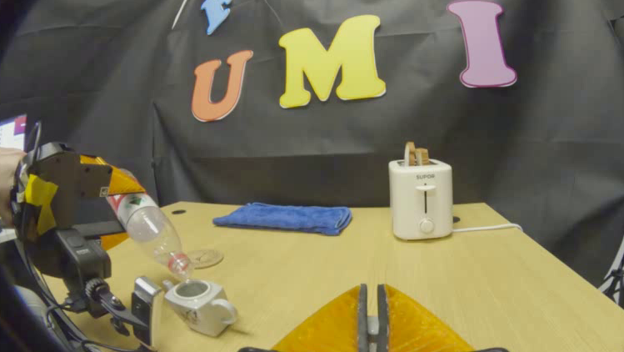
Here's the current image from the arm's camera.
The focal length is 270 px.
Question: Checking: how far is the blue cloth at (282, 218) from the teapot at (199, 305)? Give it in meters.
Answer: 0.448 m

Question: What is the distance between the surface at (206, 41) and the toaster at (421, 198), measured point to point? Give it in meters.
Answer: 1.217 m

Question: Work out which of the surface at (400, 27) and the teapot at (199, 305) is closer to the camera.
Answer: the teapot at (199, 305)

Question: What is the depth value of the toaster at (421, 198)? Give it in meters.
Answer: 0.474 m

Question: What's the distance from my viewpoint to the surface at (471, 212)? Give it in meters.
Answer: 0.595 m

